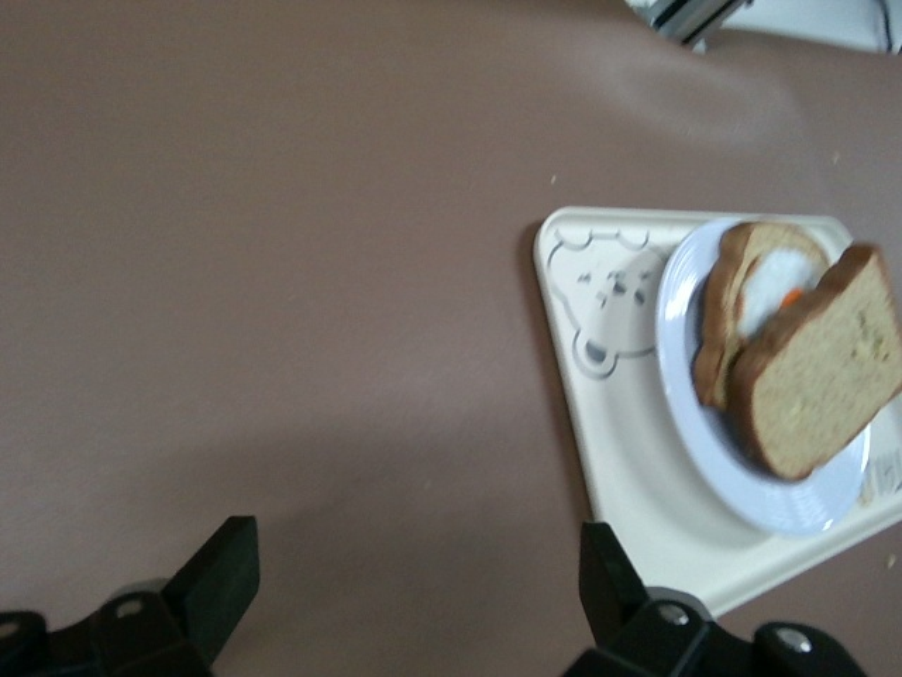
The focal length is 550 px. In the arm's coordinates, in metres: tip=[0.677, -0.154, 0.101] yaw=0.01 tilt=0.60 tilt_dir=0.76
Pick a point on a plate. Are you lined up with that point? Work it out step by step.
Plate: at (799, 508)
Spot straight below the gripper: (334, 541)
Gap right in the picture: about 0.319 m
Gap up in the picture: about 0.012 m
Picture right, in the arm's axes = (cos(yaw), sin(yaw)) = (cos(0.01), sin(0.01)) = (1.000, 0.010)
Picture up, in the arm's axes = (-sin(yaw), cos(yaw)) = (-0.010, 1.000)
Move = gap right * picture right + gap up * picture up = 0.319 * (1.000, 0.010) + 0.012 * (-0.010, 1.000) = (0.319, 0.015) m
New position = tip + move = (0.677, -0.154) + (0.319, 0.015) = (0.996, -0.139) m
Distance to move = sqrt(0.319^2 + 0.015^2) = 0.319 m
Lined up (within 0.02 m)? 0.319 >= 0.02, so no
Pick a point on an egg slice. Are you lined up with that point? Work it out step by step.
Egg slice: at (784, 274)
Spot straight below the gripper: (334, 541)
Gap right in the picture: about 0.294 m
Gap up in the picture: about 0.168 m
Picture right, in the arm's axes = (cos(yaw), sin(yaw)) = (cos(0.01), sin(0.01)) = (1.000, 0.010)
Picture up, in the arm's axes = (-sin(yaw), cos(yaw)) = (-0.010, 1.000)
Move = gap right * picture right + gap up * picture up = 0.294 * (1.000, 0.010) + 0.168 * (-0.010, 1.000) = (0.292, 0.171) m
New position = tip + move = (0.677, -0.154) + (0.292, 0.171) = (0.969, 0.017) m
Distance to move = sqrt(0.292^2 + 0.171^2) = 0.338 m
Lined up (within 0.02 m)? 0.338 >= 0.02, so no
